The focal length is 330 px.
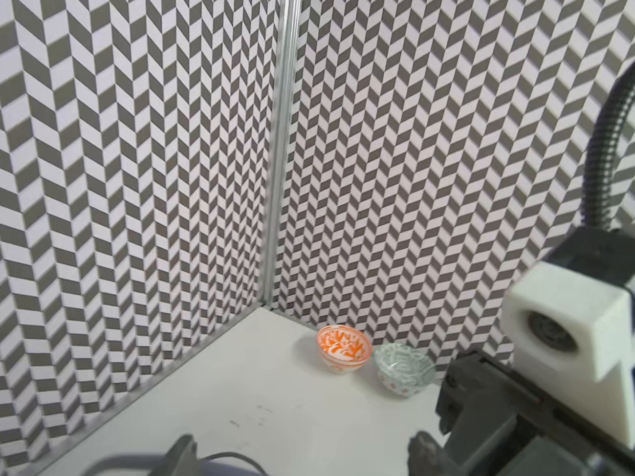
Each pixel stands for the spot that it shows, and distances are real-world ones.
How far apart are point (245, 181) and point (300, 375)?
0.39m

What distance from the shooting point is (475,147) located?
61.0cm

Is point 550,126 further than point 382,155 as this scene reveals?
No

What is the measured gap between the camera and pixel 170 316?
58.2 cm

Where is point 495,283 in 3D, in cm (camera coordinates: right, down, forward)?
(32.9, 8.1, 64.9)

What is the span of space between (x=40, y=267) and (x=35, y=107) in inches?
6.65

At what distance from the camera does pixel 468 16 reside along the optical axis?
1.856ft

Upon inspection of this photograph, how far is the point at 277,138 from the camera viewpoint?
0.74m

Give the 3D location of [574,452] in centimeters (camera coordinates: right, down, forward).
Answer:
(10.2, 8.1, 13.7)

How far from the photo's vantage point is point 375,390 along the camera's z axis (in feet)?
2.11

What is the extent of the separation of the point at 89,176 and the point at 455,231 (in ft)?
2.01

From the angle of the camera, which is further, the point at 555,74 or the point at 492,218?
the point at 492,218

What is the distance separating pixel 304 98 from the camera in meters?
0.71

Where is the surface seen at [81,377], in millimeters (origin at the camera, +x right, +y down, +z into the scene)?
(-345, 192, 439)

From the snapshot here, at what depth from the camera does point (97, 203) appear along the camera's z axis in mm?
409

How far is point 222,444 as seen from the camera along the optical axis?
0.48 m

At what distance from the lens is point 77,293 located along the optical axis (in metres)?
0.41

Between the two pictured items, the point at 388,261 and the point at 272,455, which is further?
the point at 388,261

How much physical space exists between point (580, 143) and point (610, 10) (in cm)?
16.3

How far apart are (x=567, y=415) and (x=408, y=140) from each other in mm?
561

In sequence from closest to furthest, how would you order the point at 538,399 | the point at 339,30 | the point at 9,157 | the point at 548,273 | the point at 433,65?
the point at 548,273
the point at 538,399
the point at 9,157
the point at 433,65
the point at 339,30

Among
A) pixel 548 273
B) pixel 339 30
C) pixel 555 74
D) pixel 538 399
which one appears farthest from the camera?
pixel 339 30
